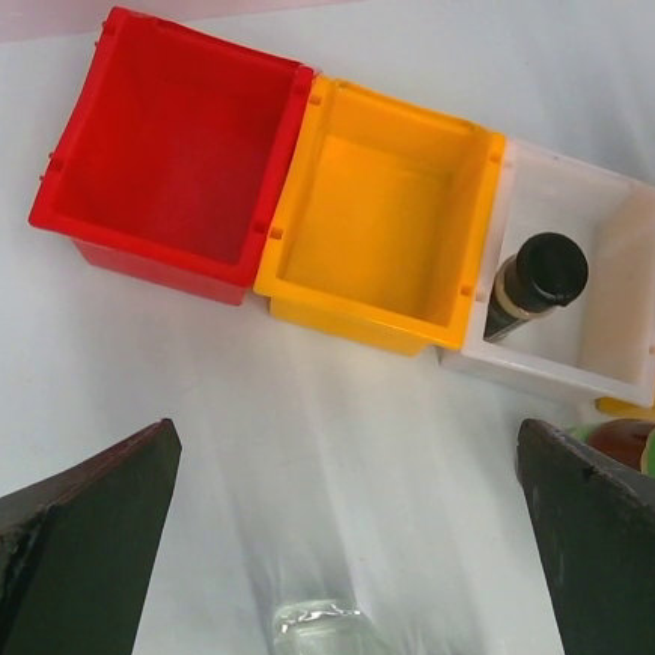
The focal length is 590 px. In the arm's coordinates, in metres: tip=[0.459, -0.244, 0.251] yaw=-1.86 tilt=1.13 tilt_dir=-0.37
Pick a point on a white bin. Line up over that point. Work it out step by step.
White bin: pixel (594, 350)
Where the gripper would land: (286, 482)
Gap right in the image ≈ 0.207 m
Gap up in the image ≈ 0.089 m
Image right, in the arm's axes = (cos(yaw), sin(yaw)) = (cos(-1.86), sin(-1.86)) = (-0.285, -0.958)
Image up, in the arm's axes = (-sin(yaw), cos(yaw)) = (0.958, -0.285)
Move = gap right × image right + gap up × image up = 0.207 × (-0.285, -0.958) + 0.089 × (0.958, -0.285) = (0.026, -0.224) m
Target = tip + move = (0.459, -0.244) + (0.026, -0.224) = (0.485, -0.468) m
Length of the move = √(0.026² + (-0.224)²) = 0.226 m
Lined up before the move (within 0.02 m)? 0.226 ≥ 0.02, so no
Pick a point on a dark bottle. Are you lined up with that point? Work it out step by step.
Dark bottle: pixel (547, 274)
Where the gripper would land: (286, 482)
Gap right in the image ≈ 0.129 m
Gap up in the image ≈ 0.104 m
Image right, in the arm's axes = (cos(yaw), sin(yaw)) = (cos(-1.86), sin(-1.86)) = (-0.285, -0.958)
Image up, in the arm's axes = (-sin(yaw), cos(yaw)) = (0.958, -0.285)
Move = gap right × image right + gap up × image up = 0.129 × (-0.285, -0.958) + 0.104 × (0.958, -0.285) = (0.063, -0.153) m
Target = tip + move = (0.459, -0.244) + (0.063, -0.153) = (0.522, -0.397) m
Length of the move = √(0.063² + (-0.153)²) = 0.165 m
Lined up (within 0.02 m)? 0.165 ≥ 0.02, so no
